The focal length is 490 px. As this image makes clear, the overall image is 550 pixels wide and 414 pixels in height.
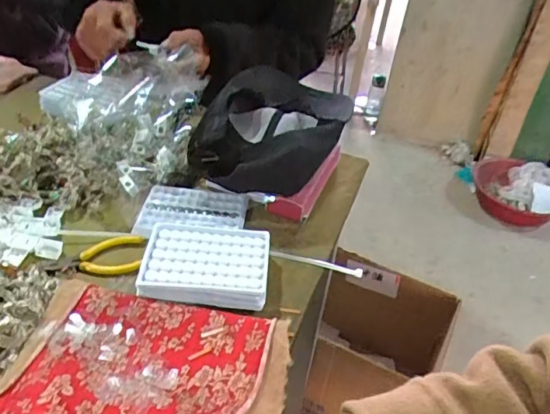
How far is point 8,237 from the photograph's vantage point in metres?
0.540

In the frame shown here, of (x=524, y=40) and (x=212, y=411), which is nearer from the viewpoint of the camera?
(x=212, y=411)

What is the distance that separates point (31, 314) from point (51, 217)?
0.501 feet

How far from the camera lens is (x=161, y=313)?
0.475 metres

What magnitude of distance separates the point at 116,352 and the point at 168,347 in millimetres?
46

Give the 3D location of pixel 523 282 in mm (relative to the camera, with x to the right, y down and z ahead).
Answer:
(796, 242, 1569)

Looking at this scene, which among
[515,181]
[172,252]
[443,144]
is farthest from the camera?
[443,144]

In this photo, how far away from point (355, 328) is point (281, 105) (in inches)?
29.95

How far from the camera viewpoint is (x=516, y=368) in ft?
1.012

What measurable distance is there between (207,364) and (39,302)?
0.577ft

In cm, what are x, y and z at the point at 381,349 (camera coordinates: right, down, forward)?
(28.1, 37.3, 129.2)

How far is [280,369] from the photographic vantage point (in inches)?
17.17

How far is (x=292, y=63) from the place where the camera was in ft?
3.136

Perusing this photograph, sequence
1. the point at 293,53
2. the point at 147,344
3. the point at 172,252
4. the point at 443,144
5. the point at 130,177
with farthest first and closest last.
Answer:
1. the point at 443,144
2. the point at 293,53
3. the point at 130,177
4. the point at 172,252
5. the point at 147,344

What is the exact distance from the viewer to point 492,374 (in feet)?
0.998

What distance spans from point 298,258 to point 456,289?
3.748 feet

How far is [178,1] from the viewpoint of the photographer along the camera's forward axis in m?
0.945

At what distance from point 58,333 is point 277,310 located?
206 mm

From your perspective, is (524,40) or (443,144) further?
(443,144)

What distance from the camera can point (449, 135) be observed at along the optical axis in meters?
2.083

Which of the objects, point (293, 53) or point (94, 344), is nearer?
point (94, 344)

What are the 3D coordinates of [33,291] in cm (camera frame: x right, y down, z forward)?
(-23.7, 8.3, 48.3)

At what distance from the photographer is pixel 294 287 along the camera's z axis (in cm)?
53.7
